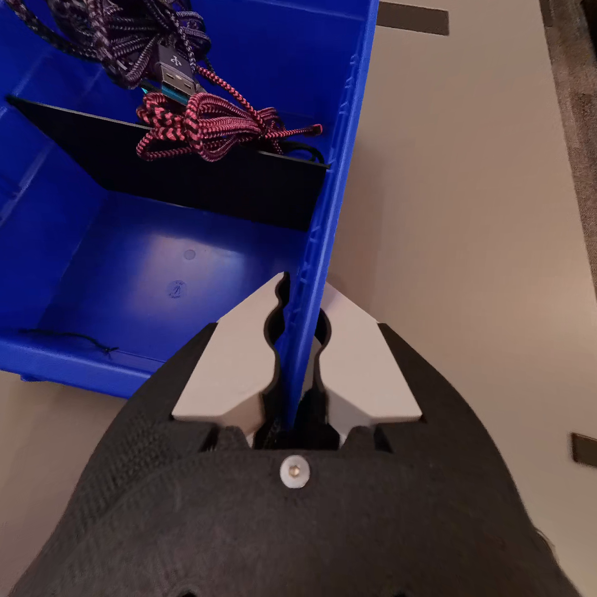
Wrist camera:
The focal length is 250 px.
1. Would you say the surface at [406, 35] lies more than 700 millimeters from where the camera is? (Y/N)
N
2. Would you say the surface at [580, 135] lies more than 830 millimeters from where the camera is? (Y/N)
Y
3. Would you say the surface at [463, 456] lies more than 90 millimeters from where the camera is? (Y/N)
N
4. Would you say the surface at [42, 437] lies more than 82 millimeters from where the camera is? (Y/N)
Y
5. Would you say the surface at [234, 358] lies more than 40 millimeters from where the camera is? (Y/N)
Y
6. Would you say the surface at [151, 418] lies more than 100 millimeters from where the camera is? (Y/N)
N
